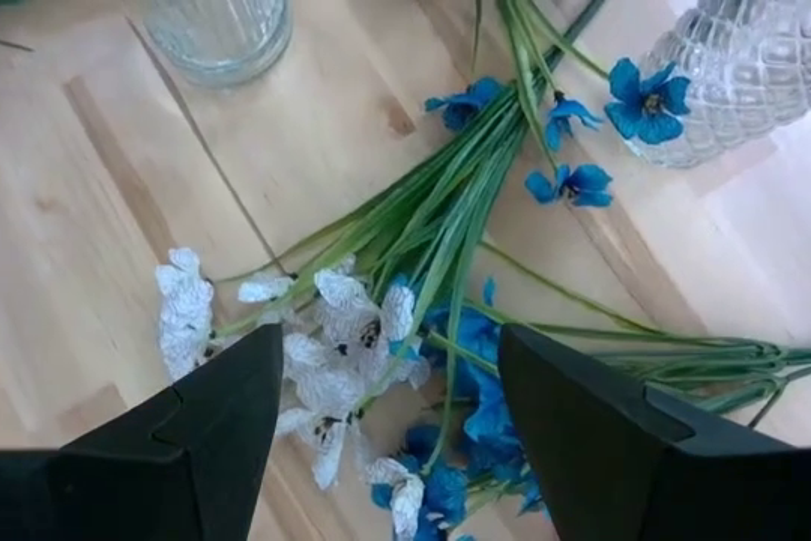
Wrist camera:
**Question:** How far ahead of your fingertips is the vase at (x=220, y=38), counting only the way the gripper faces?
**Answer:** 13.2 cm or so.

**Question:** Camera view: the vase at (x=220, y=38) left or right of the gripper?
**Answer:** Easy: left.

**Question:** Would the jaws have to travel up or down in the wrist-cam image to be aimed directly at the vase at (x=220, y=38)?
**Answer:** In the picture, up.

